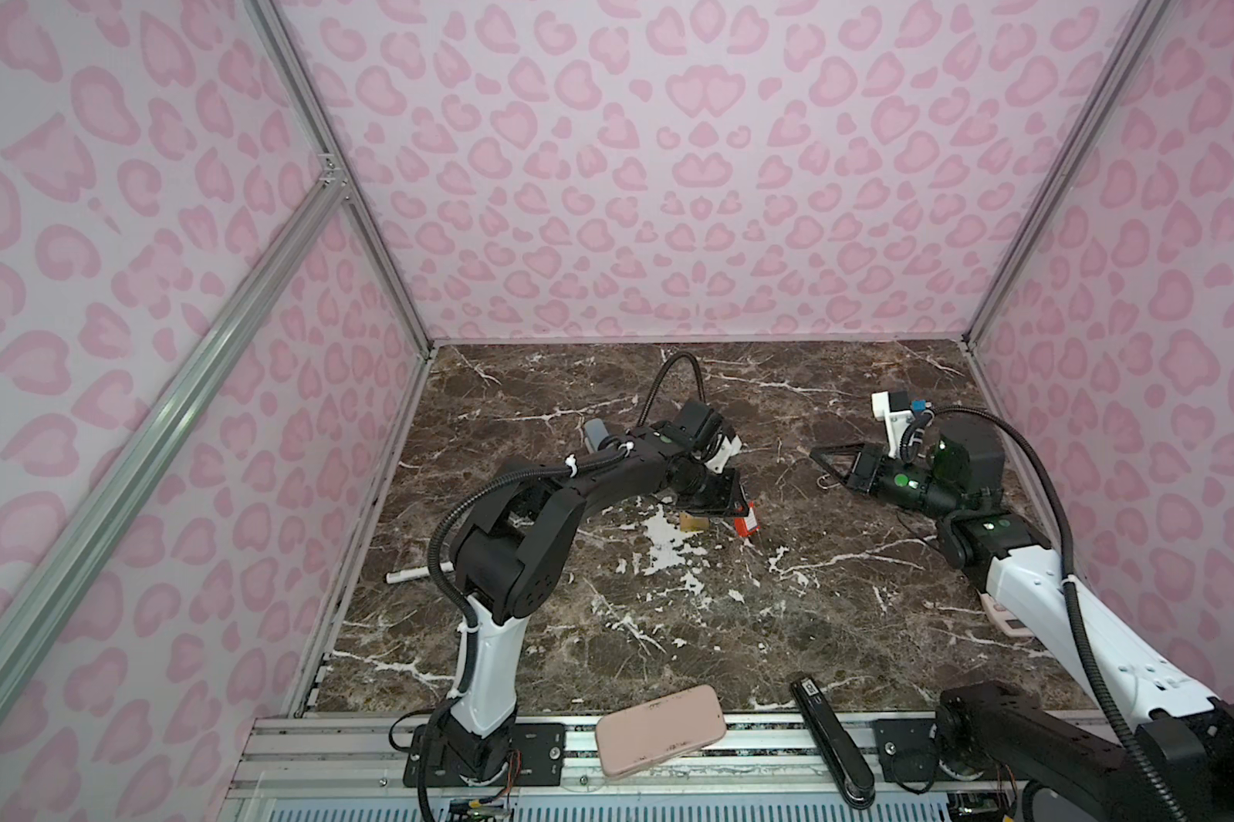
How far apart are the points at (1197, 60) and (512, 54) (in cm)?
91.8
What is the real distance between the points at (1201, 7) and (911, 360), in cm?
65.3
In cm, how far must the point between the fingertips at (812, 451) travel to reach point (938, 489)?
16.9
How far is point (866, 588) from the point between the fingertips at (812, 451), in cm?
27.0
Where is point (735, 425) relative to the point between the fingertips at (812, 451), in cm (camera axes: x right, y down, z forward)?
-7.1, -1.7, 30.1
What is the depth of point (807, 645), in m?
0.836
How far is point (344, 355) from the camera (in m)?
1.002
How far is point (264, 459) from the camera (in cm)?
80.7
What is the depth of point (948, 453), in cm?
63.2
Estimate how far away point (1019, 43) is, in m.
0.835
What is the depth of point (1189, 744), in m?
0.395
